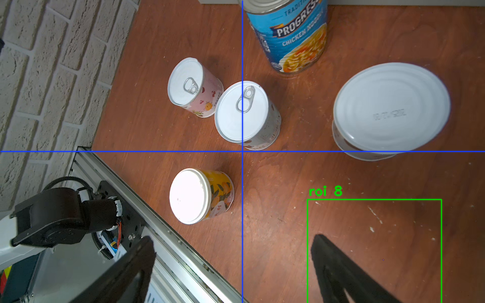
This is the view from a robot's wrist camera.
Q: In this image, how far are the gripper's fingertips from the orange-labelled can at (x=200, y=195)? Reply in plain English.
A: I estimate 4.8 in.
